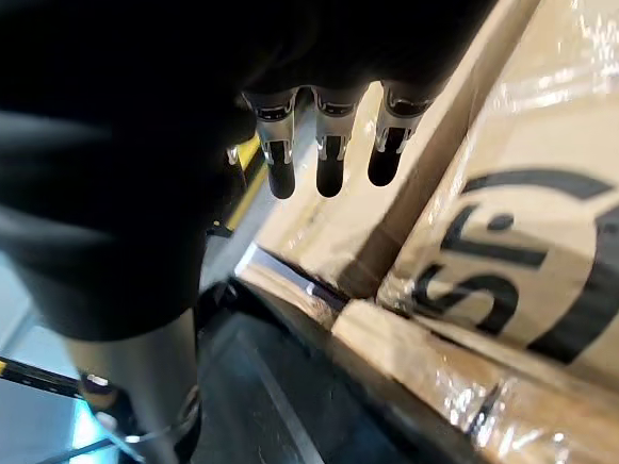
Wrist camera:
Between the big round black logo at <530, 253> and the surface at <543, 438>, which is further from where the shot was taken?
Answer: the big round black logo at <530, 253>
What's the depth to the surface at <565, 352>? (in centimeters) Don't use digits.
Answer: ten centimetres
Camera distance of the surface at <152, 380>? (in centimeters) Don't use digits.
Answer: nine centimetres
